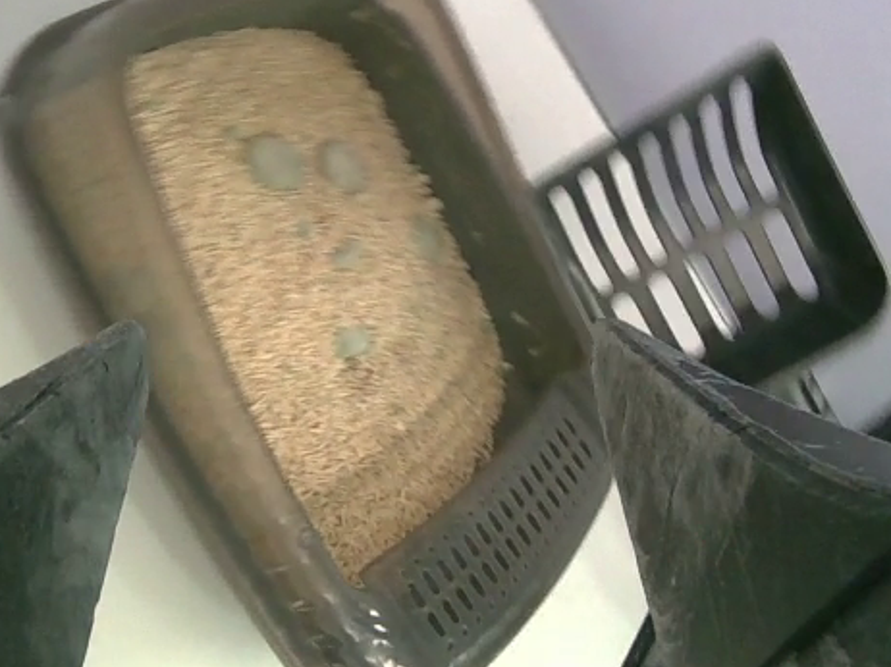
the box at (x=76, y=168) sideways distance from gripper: 11.4 cm left
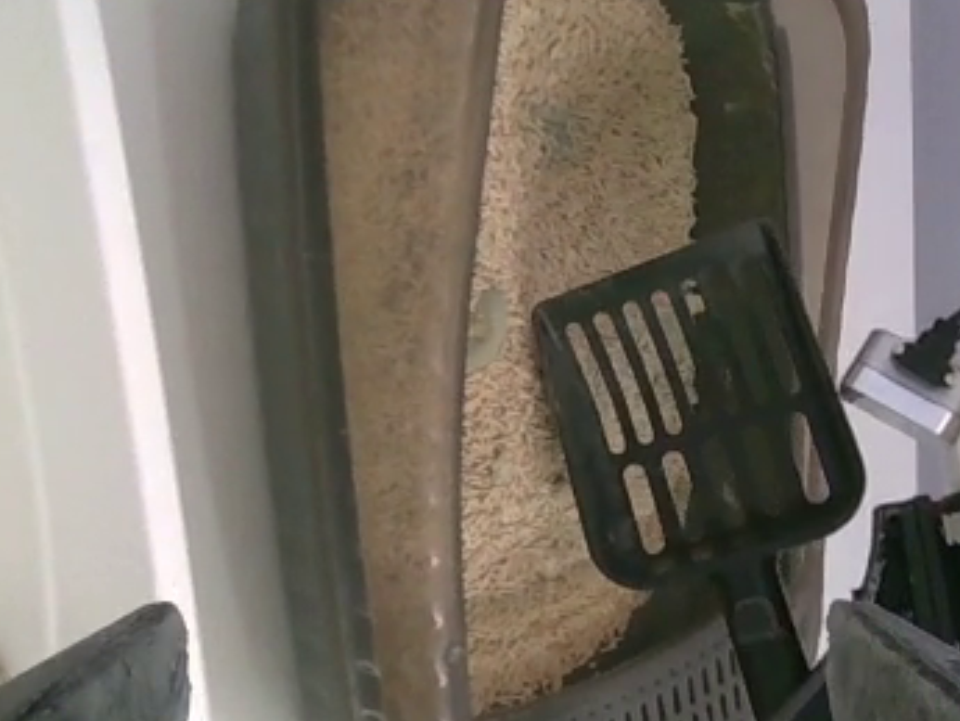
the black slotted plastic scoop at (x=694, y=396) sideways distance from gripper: 6.6 cm right
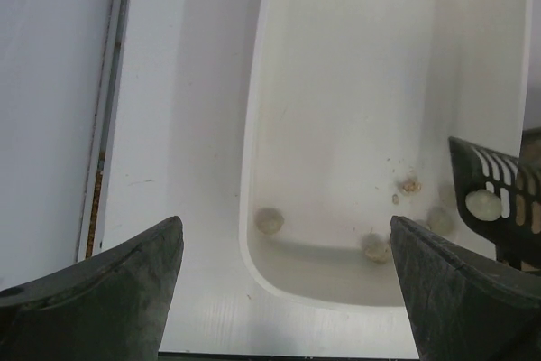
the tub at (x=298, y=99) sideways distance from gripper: 1.4 cm right
